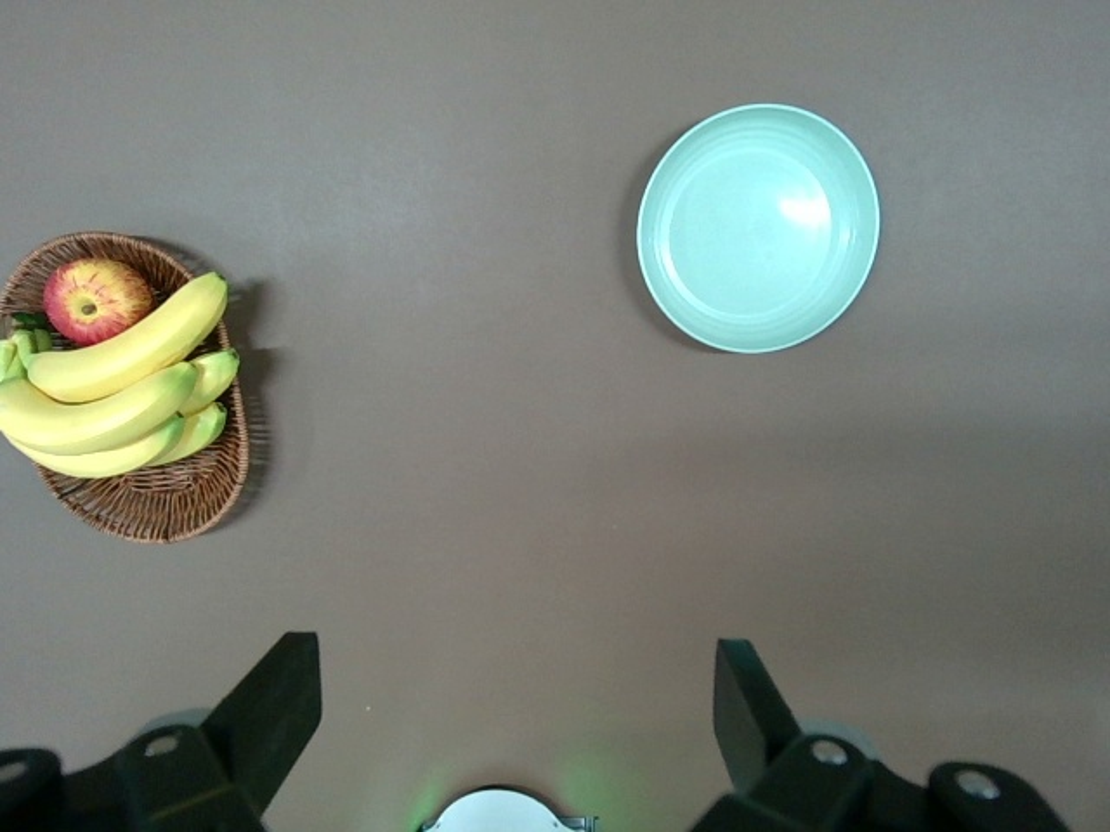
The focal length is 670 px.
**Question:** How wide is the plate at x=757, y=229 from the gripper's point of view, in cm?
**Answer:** roughly 19.8cm

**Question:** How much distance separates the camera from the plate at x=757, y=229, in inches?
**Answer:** It's roughly 22.4in from the lens.

